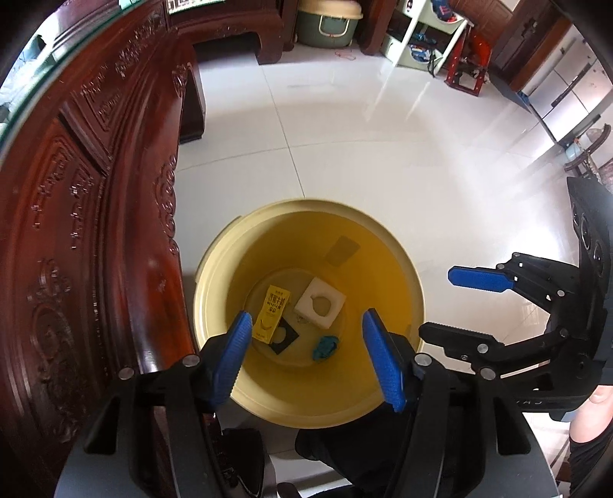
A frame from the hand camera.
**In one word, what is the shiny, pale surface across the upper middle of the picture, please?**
Floor

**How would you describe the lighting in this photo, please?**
Bright, with glare on the floor

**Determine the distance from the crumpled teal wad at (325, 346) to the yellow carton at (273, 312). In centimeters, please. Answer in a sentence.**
The yellow carton at (273, 312) lies at a distance from the crumpled teal wad at (325, 346) of about 12.9 cm.

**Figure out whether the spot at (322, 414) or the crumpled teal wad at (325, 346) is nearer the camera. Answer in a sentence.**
Looking at the crumpled teal wad at (325, 346) and the spot at (322, 414), the camera sits closer to the spot at (322, 414).

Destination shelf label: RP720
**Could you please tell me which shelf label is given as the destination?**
RP720

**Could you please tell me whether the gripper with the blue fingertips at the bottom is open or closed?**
The gripper is open.

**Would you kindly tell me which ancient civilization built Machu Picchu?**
The Inca

